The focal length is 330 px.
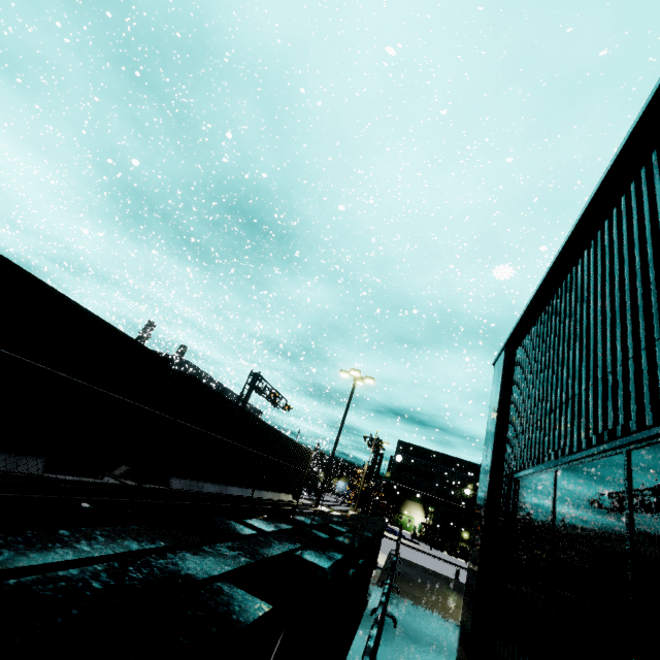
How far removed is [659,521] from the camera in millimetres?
2213

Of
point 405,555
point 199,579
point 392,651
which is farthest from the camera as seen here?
point 405,555

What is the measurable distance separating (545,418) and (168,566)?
4585mm

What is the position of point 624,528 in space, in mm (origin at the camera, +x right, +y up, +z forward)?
(2271, -1531, 2545)

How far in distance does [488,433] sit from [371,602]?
12.1 feet

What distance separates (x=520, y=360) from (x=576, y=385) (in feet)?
9.32

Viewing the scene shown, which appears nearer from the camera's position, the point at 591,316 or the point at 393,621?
the point at 591,316

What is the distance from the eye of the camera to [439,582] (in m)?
9.33

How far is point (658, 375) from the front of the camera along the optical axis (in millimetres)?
2326

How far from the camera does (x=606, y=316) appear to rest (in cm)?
326

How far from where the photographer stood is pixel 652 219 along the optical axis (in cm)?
282

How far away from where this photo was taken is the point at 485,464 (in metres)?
6.37

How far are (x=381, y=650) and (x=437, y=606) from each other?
3.73 metres

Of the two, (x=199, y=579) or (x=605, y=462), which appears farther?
(x=605, y=462)

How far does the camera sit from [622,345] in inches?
113

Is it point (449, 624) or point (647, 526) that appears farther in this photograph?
point (449, 624)

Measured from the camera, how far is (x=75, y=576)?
43.1 inches

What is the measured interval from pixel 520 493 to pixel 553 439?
171 cm

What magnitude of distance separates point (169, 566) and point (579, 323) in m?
4.53

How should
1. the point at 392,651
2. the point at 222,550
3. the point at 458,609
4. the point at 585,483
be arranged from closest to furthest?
1. the point at 222,550
2. the point at 585,483
3. the point at 392,651
4. the point at 458,609

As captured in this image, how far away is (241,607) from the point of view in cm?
131

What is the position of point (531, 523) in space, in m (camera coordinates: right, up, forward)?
(2.68, -2.57, 4.39)

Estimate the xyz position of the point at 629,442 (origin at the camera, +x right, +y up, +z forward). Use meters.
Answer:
(2.35, -0.88, 2.59)
